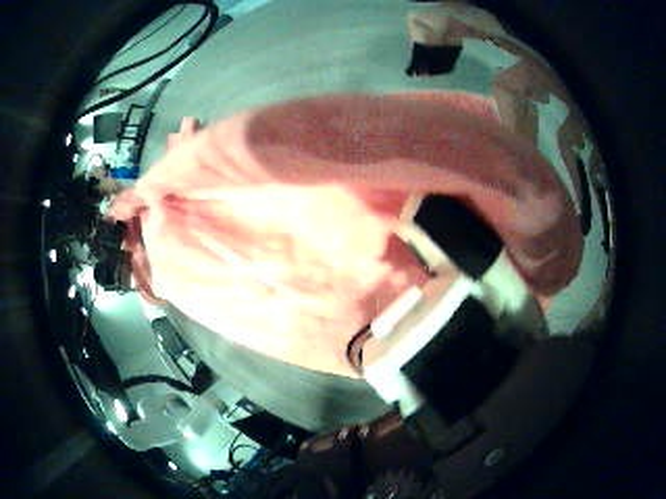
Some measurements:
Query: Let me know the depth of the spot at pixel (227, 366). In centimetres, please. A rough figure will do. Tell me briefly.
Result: 24 centimeters, roughly.
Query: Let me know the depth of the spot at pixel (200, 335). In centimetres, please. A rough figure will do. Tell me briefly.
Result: 26 centimeters, roughly.
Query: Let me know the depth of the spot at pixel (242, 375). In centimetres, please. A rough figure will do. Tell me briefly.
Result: 22 centimeters, roughly.
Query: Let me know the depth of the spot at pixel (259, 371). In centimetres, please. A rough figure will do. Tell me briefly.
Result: 19 centimeters, roughly.
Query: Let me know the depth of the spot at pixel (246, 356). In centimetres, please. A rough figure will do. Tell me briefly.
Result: 19 centimeters, roughly.
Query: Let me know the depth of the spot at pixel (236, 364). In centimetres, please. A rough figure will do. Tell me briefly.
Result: 22 centimeters, roughly.
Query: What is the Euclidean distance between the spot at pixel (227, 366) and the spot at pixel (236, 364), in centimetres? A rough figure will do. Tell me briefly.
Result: Straight line: 6 centimeters.
